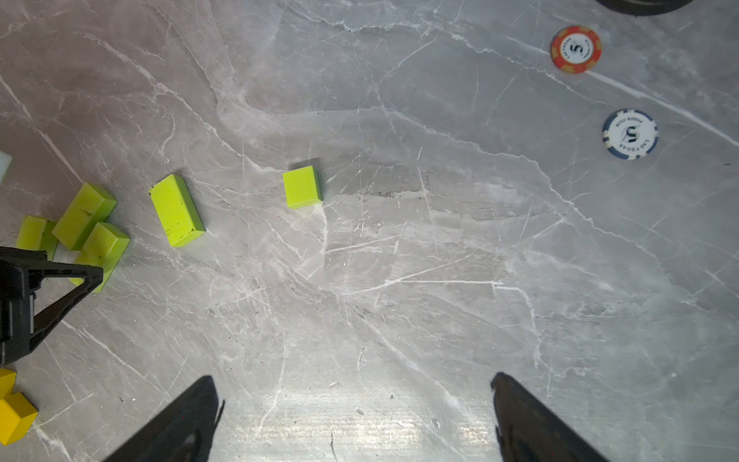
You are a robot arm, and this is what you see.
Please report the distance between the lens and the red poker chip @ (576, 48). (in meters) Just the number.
0.260
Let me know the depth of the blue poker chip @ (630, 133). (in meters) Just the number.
0.249
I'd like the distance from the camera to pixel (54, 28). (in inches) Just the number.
12.3
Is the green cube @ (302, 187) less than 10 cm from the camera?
no
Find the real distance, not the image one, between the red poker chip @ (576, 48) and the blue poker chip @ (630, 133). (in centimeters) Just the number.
8.4
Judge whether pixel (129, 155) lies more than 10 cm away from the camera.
yes
